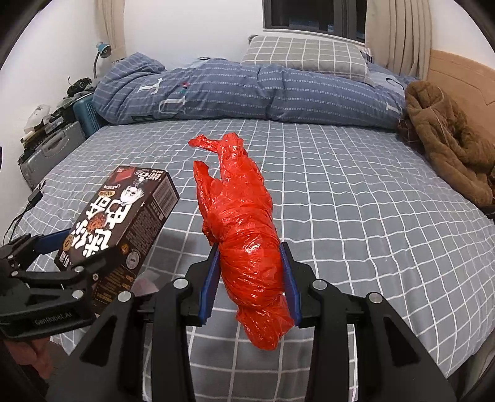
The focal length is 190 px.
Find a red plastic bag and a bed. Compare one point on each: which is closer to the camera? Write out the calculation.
Red plastic bag: at (247, 244), depth ≈ 10.2 cm
Bed: at (371, 201), depth ≈ 33.0 cm
Depths: 10.2 < 33.0
Closer: red plastic bag
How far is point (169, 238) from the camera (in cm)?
27.9
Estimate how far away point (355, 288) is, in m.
0.21
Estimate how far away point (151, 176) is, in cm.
17.7
